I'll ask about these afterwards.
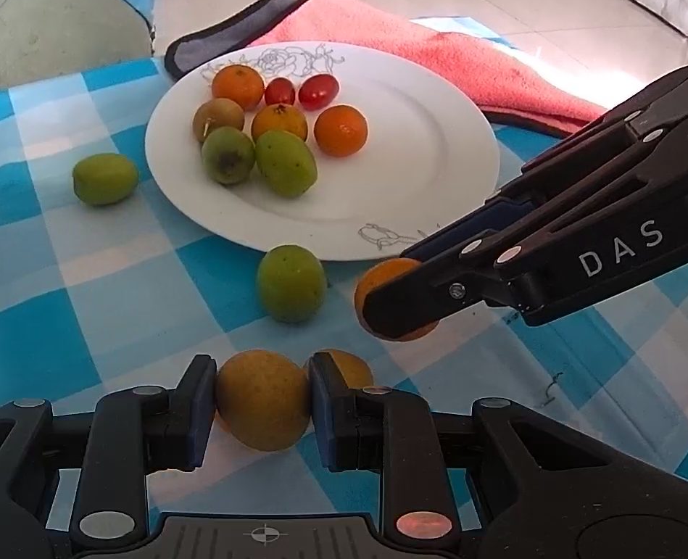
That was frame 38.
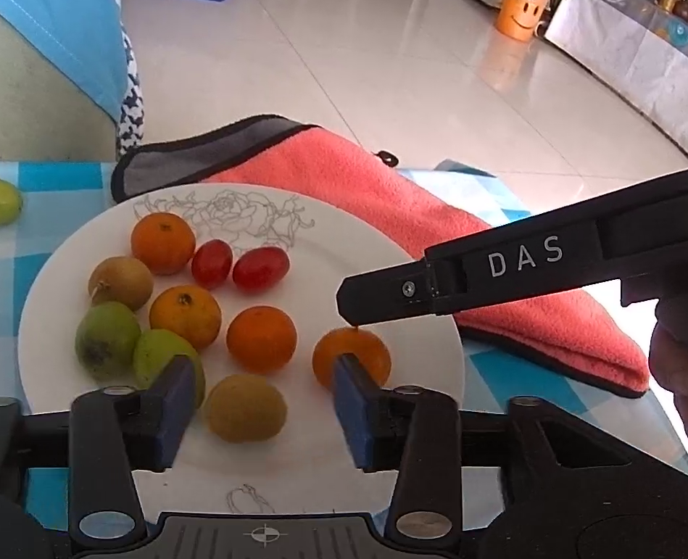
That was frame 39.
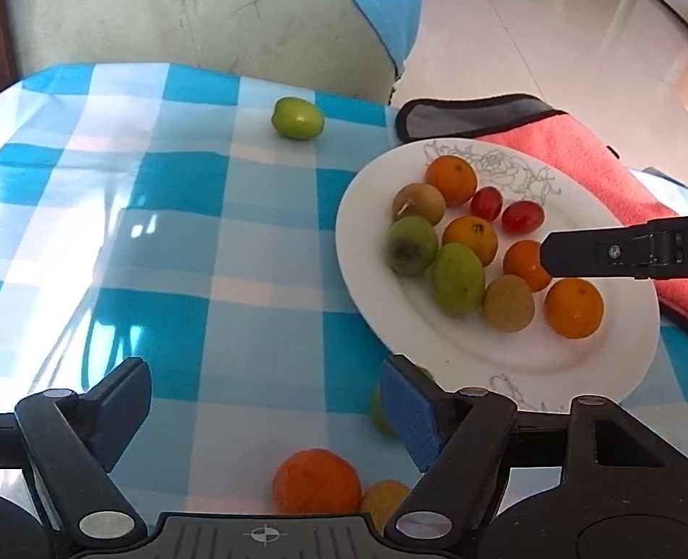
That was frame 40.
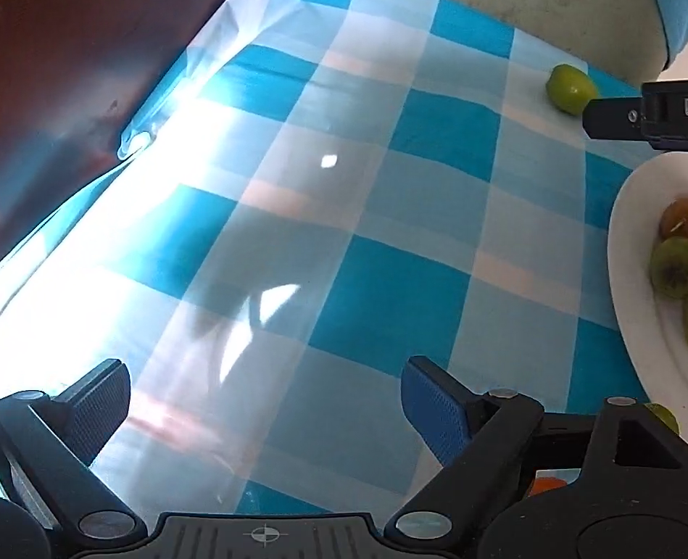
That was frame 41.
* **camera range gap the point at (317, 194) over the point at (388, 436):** 5.3 cm
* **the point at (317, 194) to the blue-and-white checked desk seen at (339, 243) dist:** 2.9 cm
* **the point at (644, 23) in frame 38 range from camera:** 159.7 cm
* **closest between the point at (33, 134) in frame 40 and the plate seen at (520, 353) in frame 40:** the plate seen at (520, 353) in frame 40
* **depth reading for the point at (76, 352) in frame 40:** 22.5 cm
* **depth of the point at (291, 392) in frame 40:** 23.8 cm
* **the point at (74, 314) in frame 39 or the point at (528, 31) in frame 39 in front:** the point at (74, 314) in frame 39
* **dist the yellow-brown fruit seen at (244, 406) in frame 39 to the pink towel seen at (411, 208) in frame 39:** 17.4 cm
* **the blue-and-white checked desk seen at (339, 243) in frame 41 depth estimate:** 23.7 cm
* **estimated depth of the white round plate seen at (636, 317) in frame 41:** 22.1 cm
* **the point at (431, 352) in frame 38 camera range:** 23.3 cm
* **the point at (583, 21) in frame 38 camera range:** 146.9 cm
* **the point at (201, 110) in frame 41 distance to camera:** 27.3 cm
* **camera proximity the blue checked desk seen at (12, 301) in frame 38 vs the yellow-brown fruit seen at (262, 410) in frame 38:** the yellow-brown fruit
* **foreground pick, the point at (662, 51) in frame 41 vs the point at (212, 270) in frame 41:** the point at (212, 270) in frame 41
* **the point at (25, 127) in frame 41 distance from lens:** 18.6 cm
